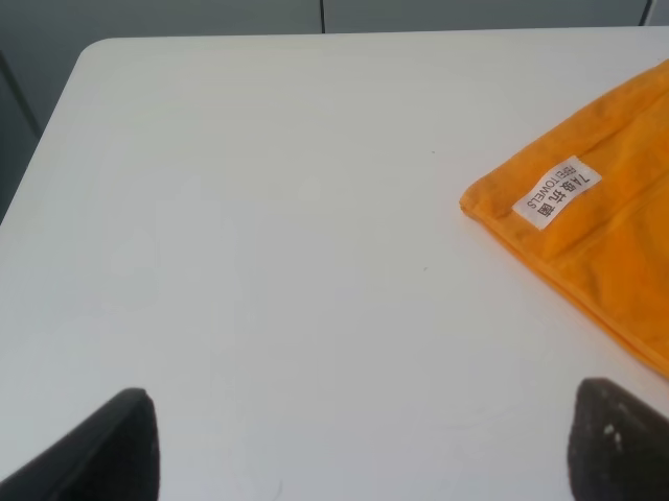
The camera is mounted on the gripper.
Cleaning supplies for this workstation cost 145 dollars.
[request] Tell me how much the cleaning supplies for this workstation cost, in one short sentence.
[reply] The cleaning supplies cost 145 dollars.
[request] Tell me the depth offset from the spot at pixel [106, 418] to the spot at pixel [428, 245]. Answer in mm. Leave out the unit.
[reply] 382
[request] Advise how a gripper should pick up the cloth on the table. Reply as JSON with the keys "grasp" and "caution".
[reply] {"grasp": "Pinch the exposed corner near the label and lift slowly", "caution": "Avoid pressing hard against the tabletop, and expect the fabric to sag as it rises"}
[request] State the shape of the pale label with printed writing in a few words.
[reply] A small rectangle
[request] depth from camera for the towel at pixel [606, 240]
Answer in mm. Leave out the unit.
[reply] 457
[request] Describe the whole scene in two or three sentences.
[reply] An orange cloth lies on a plain white tabletop, running out of view at the right edge of the photo. A pale label with printed writing is near its corner. Two dark, blurry gripper fingers show at the bottom corners, and the rest of the tabletop is empty.
